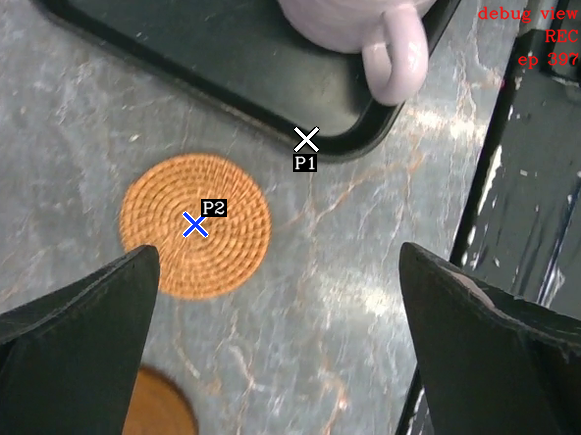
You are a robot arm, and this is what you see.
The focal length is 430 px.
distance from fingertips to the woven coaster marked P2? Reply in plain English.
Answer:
The gap from the gripper tips to the woven coaster marked P2 is around 14.1 cm.
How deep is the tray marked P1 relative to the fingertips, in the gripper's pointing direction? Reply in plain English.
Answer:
The gripper's remaining advance to be level with the tray marked P1 is 11.8 cm.
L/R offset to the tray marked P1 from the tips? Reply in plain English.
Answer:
The horizontal offset in the image from the tool tip to the tray marked P1 is 1.8 cm to the right.
